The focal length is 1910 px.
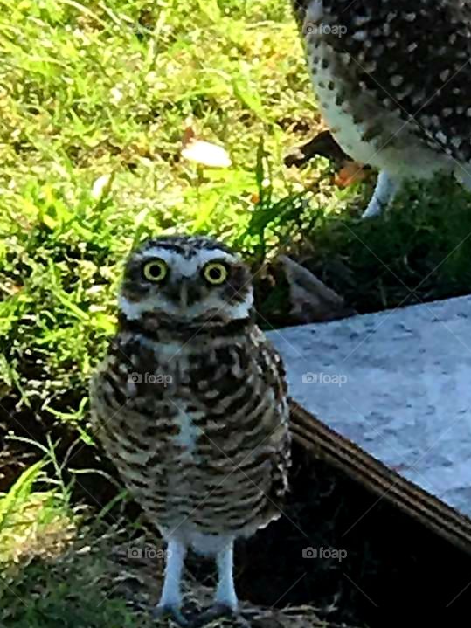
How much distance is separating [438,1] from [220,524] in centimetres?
210

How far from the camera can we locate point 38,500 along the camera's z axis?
14.9 feet

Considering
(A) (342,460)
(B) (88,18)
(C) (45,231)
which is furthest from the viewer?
(B) (88,18)

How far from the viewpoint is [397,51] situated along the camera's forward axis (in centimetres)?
547

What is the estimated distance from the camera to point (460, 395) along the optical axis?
468cm

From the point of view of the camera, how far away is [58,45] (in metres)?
6.15

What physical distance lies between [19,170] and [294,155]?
0.86 metres

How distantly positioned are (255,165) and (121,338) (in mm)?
1752

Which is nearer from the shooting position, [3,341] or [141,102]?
[3,341]

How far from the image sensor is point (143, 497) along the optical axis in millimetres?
4125

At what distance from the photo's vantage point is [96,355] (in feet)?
16.0

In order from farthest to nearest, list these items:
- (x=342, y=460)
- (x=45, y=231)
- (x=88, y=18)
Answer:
(x=88, y=18) > (x=45, y=231) > (x=342, y=460)

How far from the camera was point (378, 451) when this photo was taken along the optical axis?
4.43 metres

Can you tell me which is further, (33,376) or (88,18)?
(88,18)

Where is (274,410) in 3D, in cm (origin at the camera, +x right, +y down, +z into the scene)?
(8, 20, 405)

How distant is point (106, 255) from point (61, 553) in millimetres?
1141

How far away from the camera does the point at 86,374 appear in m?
4.85

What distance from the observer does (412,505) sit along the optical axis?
4.26m

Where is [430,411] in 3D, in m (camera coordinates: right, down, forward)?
(0.47, 0.24, 4.61)

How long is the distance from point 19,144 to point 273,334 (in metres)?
1.24

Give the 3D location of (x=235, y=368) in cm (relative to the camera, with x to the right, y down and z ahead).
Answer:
(0, 11, 392)

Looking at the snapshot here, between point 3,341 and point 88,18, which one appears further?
point 88,18

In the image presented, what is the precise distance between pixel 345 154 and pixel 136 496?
194 cm
